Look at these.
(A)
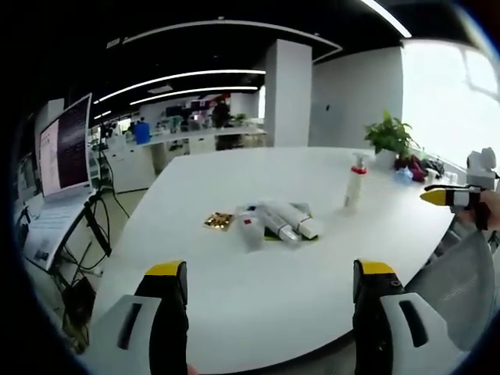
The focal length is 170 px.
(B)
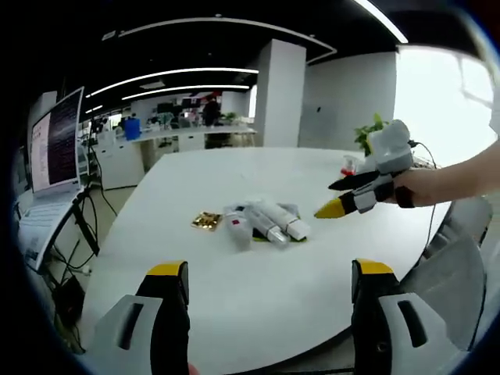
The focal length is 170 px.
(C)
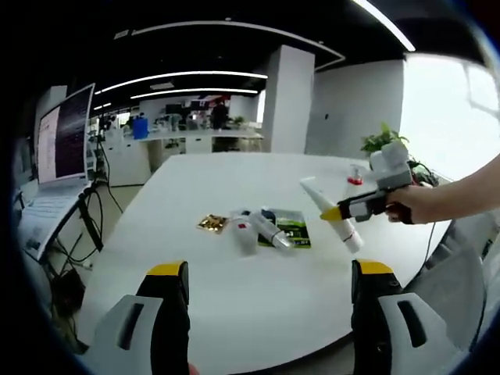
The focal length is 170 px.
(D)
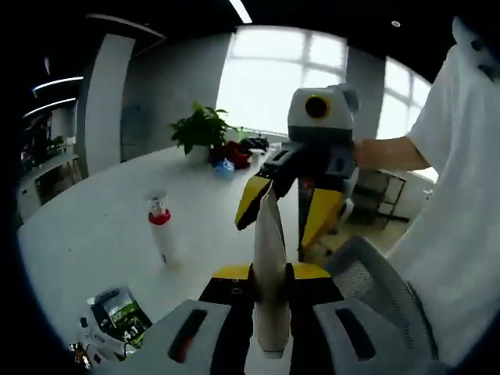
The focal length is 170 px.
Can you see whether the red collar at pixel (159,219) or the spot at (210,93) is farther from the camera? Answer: spot at (210,93)
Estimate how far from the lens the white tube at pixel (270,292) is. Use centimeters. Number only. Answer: 9
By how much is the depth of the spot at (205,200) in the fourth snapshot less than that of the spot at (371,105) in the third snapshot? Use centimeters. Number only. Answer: 143
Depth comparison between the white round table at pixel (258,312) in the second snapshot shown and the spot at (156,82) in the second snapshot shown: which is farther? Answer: spot at (156,82) in the second snapshot shown
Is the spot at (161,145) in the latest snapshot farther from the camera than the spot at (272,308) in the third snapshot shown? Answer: yes
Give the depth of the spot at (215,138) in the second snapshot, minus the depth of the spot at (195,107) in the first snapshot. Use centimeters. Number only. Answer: -78
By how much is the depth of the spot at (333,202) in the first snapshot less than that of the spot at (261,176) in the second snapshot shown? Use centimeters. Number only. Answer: 18
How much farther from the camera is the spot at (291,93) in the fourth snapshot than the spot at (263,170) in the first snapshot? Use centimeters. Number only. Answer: 116
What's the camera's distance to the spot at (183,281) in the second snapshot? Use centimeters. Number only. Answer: 8
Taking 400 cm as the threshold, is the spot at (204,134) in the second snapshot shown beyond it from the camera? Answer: no
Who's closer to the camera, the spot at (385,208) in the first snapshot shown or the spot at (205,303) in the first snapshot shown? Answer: spot at (205,303) in the first snapshot shown
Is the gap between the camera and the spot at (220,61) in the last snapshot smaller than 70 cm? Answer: no
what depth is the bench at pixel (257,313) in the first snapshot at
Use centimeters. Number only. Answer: 19
